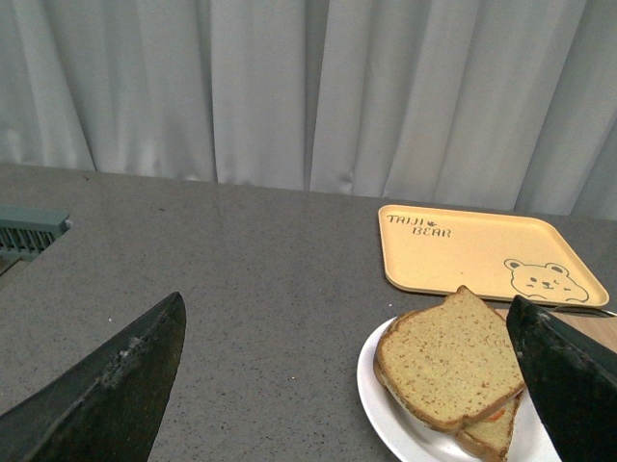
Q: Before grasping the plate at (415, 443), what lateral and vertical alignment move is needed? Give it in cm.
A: 8.1 cm to the right, 24.9 cm down.
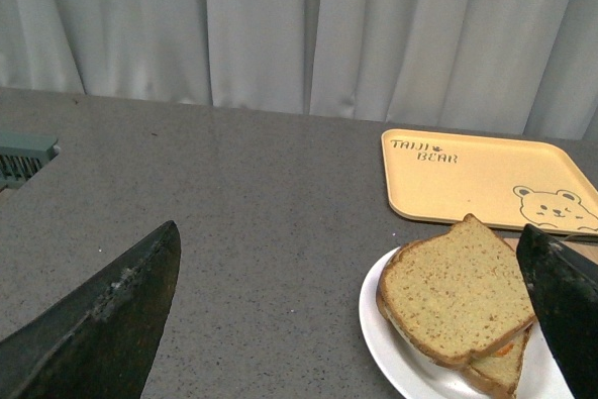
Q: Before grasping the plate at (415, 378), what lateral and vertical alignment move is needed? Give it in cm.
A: 7.7 cm to the right, 24.7 cm down.
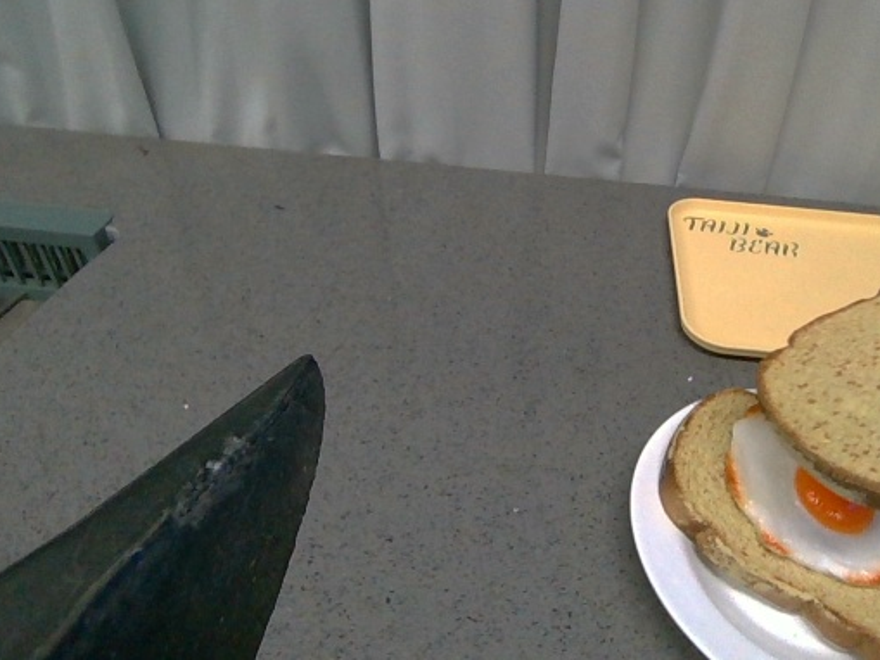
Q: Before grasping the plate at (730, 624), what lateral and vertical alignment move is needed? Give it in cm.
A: 7.9 cm to the right, 24.8 cm down.
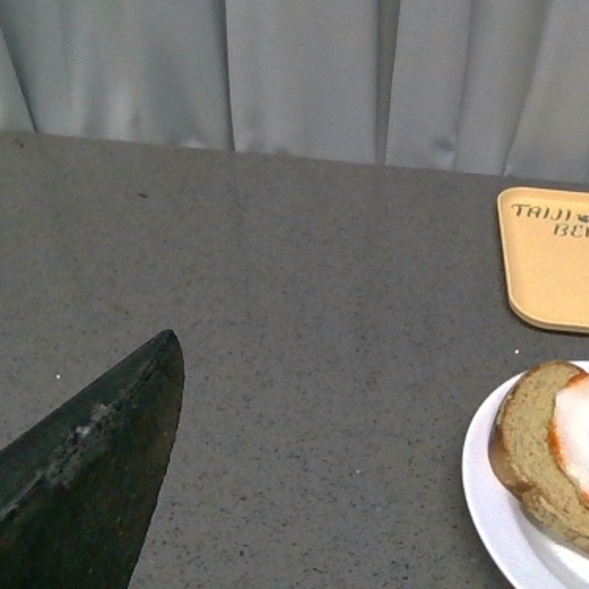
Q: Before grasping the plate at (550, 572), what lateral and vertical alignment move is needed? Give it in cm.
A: 7.9 cm to the right, 25.2 cm down.
